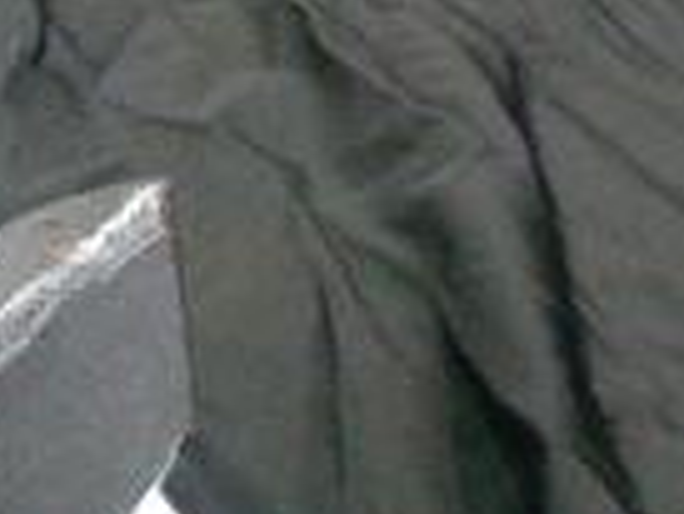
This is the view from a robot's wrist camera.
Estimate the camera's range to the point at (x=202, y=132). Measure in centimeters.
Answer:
Approx. 21.0 cm.
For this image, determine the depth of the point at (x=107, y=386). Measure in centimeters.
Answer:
Approx. 8.1 cm.
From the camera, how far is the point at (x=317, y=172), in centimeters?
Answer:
Approx. 20.3 cm.
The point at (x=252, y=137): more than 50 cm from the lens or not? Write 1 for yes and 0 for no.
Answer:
0
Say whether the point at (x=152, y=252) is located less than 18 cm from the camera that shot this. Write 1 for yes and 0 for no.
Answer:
1
